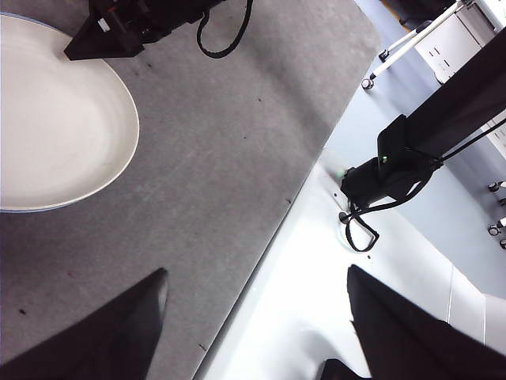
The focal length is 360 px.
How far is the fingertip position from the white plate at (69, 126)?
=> 11.9 inches.
